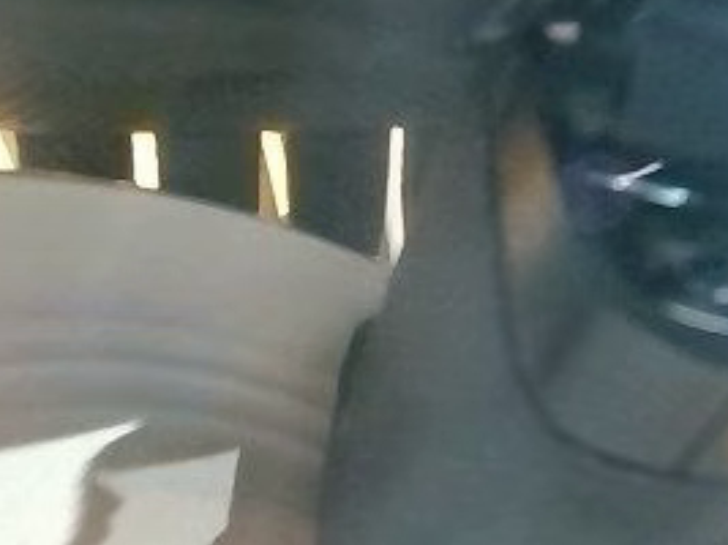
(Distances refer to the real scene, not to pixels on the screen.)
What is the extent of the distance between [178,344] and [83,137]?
0.029m

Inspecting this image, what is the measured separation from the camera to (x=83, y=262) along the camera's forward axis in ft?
0.334

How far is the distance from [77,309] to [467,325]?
0.059 meters

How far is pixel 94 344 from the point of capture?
10.8cm

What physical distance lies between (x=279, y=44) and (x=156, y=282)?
0.130ft

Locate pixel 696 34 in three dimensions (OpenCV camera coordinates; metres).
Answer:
(0.015, -0.011, 0.040)

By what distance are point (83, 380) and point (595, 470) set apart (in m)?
0.072

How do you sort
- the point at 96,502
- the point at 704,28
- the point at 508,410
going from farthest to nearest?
1. the point at 96,502
2. the point at 508,410
3. the point at 704,28

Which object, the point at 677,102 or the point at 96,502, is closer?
the point at 677,102

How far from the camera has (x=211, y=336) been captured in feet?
0.359

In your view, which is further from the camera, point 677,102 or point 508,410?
point 508,410

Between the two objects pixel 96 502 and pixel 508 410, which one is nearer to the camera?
pixel 508 410

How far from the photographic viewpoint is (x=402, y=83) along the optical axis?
7.9 centimetres

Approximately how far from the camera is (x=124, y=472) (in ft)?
0.370

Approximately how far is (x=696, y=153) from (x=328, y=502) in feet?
0.204

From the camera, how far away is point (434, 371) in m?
0.073

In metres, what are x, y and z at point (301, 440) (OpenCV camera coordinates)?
(-0.009, 0.024, 0.113)

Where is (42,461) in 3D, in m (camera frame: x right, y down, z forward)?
(-0.045, 0.026, 0.110)

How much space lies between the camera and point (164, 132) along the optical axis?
0.091m

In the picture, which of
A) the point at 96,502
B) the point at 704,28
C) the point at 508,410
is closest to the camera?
the point at 704,28

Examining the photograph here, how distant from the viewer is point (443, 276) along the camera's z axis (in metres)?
0.071

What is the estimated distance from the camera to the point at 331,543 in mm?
91

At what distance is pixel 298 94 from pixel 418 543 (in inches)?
1.80
